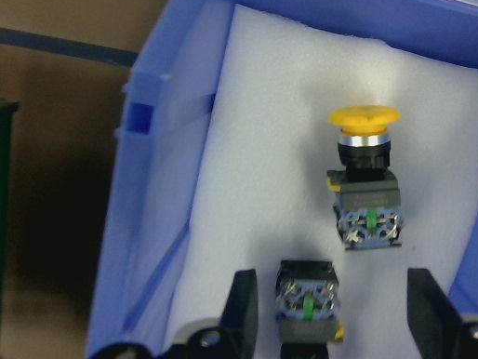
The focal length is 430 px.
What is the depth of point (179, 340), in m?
0.110
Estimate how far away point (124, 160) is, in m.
0.161
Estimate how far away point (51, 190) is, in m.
0.305
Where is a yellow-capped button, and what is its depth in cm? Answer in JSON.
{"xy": [363, 119], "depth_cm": 23.3}
